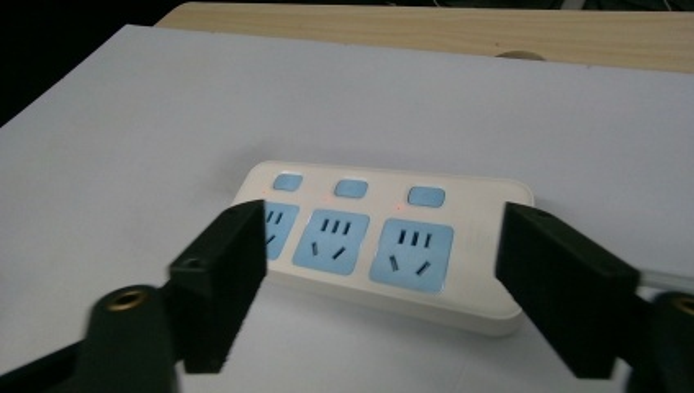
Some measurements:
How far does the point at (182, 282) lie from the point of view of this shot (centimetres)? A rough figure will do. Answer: about 7 cm
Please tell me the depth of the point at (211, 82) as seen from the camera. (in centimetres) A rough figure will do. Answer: about 36 cm
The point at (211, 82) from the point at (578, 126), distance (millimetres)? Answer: about 324 mm
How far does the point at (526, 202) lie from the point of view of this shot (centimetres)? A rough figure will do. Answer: about 17 cm
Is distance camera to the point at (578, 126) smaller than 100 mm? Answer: no
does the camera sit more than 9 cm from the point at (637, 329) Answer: no
